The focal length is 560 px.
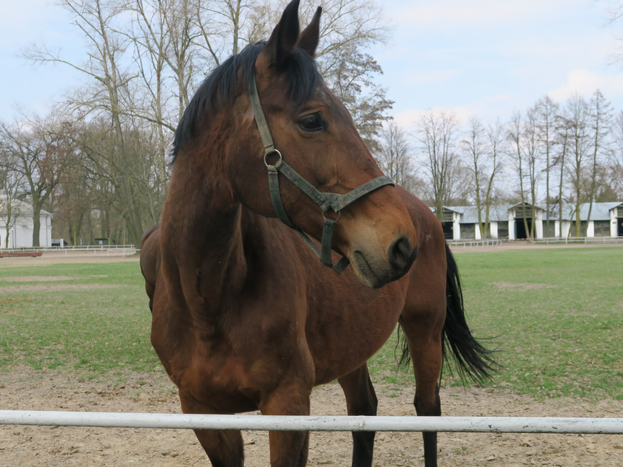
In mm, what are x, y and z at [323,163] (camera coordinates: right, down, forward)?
(44, -253, 2017)

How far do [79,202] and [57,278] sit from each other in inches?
1093

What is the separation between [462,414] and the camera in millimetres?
5531

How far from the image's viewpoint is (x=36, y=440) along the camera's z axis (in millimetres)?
5041

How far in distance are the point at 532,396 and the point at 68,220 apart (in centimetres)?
5886

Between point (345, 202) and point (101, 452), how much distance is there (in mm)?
3823

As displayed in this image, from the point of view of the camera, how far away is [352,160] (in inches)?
79.1

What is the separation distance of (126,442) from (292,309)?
322cm

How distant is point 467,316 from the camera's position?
10.9 metres

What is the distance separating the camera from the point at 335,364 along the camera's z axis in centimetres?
293

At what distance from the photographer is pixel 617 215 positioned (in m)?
74.1

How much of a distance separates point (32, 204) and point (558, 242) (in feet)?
191

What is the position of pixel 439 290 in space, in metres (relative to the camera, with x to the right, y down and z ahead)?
(0.97, 0.43, 4.16)

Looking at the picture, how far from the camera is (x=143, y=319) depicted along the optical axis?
1227 centimetres

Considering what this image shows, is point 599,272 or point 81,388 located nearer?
point 81,388

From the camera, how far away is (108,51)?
32735 millimetres

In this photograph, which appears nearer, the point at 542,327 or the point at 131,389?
the point at 131,389

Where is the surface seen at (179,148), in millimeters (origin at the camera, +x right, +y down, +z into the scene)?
(-562, -363, 2436)

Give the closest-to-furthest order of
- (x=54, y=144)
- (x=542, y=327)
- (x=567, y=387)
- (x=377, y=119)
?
(x=567, y=387) < (x=542, y=327) < (x=377, y=119) < (x=54, y=144)

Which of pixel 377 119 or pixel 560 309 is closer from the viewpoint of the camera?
pixel 560 309

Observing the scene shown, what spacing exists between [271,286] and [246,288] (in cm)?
11

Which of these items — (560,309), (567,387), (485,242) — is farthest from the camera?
(485,242)

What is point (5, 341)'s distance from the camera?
32.6ft
